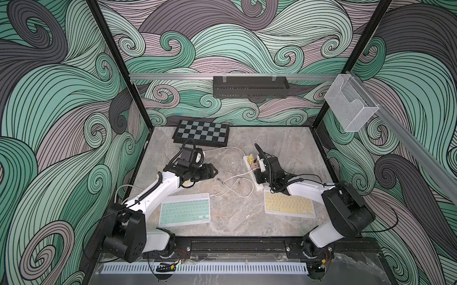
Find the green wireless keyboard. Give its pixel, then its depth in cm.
(196, 208), 86.5 cm
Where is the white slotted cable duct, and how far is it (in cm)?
(126, 267), 71.2 cm
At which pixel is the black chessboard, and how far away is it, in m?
(203, 132), 1.157 m
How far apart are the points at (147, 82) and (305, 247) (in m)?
1.135
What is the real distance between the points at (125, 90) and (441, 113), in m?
1.340
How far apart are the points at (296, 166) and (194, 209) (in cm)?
63.0
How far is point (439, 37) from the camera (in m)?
0.551
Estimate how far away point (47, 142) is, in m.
0.550
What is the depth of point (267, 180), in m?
0.784
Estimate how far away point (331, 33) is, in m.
0.817
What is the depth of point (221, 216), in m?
0.845
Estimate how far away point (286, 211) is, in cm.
86.1
